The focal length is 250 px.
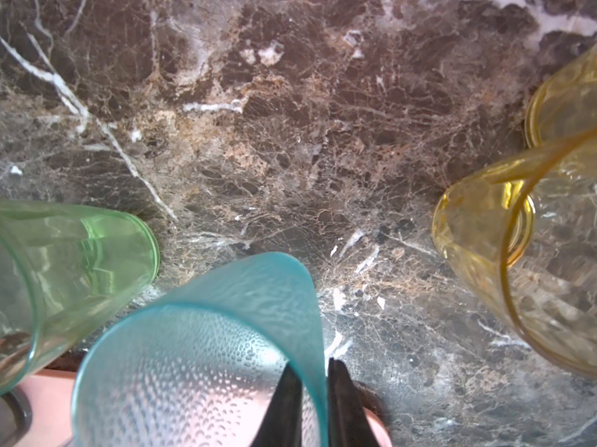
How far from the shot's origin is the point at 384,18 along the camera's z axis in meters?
0.160

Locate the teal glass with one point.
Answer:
(197, 348)

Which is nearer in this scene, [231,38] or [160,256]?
[231,38]

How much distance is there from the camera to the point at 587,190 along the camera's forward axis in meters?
0.154

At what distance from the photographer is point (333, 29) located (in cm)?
16.4

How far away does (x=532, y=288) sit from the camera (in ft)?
0.538

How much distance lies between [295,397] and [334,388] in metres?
0.012

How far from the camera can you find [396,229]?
0.565ft

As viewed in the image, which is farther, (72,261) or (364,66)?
(364,66)

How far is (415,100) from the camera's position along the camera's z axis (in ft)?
0.532

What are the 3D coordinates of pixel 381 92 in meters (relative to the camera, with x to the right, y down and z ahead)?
(0.055, -0.080, 0.164)

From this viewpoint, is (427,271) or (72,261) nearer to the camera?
(72,261)

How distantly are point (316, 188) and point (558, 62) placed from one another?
0.167 metres

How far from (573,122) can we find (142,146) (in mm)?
265

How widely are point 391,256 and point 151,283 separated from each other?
182 millimetres

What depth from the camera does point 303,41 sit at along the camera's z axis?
0.550 ft

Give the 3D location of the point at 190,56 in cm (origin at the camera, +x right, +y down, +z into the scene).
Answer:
(-7.2, -10.6, 17.8)

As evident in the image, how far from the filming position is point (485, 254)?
0.089m
